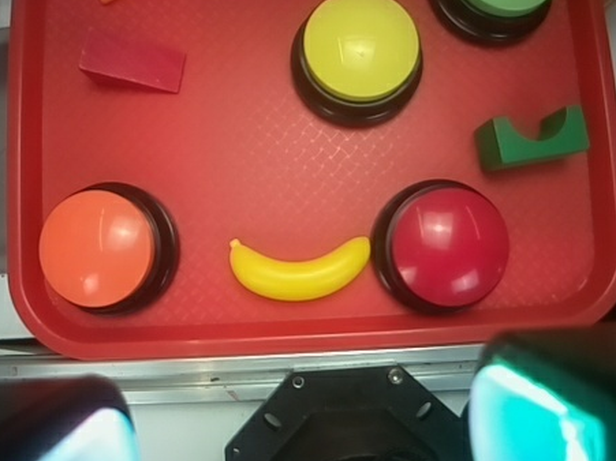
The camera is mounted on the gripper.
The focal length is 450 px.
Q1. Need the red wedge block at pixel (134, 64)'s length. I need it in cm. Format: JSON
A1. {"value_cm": 7}

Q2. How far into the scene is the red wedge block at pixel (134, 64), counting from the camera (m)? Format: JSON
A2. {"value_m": 0.29}

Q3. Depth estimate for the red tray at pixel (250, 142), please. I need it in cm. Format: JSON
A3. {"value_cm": 30}

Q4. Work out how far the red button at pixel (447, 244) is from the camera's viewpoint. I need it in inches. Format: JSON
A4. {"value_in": 10}

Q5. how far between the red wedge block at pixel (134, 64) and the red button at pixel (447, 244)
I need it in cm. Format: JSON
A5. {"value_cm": 23}

